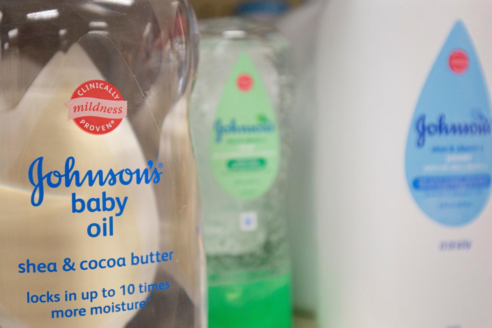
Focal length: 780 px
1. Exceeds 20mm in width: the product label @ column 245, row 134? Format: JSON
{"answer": true}
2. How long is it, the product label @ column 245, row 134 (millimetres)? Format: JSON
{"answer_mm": 72}
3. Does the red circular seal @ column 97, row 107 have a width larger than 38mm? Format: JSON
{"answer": false}
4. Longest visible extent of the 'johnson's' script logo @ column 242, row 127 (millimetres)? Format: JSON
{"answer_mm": 29}
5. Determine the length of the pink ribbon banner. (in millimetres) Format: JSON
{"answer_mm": 24}
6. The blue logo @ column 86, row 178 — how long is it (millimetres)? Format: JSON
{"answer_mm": 51}
